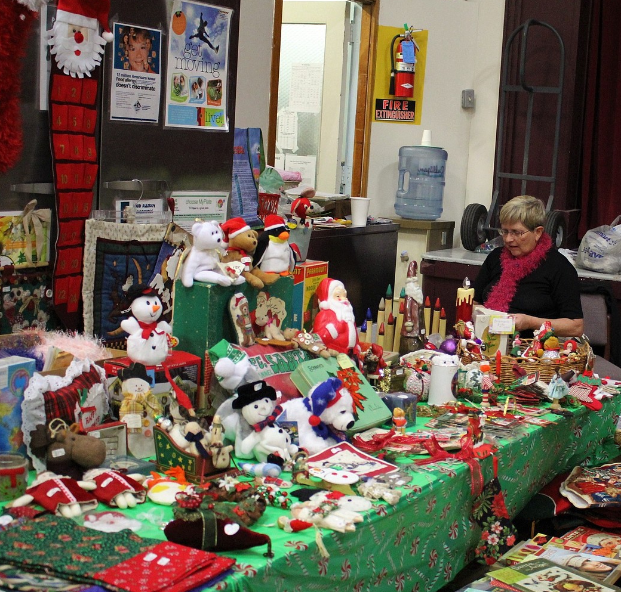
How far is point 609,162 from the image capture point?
549 cm

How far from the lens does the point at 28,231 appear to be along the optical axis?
2.32 m

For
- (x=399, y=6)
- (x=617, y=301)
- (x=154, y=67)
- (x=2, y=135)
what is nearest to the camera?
(x=2, y=135)

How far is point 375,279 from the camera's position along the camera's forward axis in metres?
4.60

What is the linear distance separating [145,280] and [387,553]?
116 centimetres

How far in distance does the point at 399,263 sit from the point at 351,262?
1255 millimetres

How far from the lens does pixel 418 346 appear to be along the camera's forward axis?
275 cm

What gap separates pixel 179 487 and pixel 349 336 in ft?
2.46

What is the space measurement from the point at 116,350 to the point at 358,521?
875 mm

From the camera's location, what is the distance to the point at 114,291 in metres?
2.51

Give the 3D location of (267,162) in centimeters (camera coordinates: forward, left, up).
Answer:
(473, 24, 75)

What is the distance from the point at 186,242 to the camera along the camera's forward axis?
2582 millimetres

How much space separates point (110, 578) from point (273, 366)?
0.85 m

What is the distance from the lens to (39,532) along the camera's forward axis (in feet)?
4.64

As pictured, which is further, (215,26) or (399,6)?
(399,6)

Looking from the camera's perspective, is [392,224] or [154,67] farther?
[392,224]

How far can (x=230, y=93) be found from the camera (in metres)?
2.95

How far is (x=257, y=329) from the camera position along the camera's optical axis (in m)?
2.22

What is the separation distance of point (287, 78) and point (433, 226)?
1509mm

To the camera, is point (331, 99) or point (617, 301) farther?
point (331, 99)

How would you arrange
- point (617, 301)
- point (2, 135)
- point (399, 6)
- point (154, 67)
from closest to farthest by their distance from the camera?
point (2, 135)
point (154, 67)
point (617, 301)
point (399, 6)

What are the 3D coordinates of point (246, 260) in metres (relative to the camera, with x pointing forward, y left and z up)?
(2.18, 0.16, 0.09)

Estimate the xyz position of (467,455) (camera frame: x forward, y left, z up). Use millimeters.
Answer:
(2056, -385, -391)
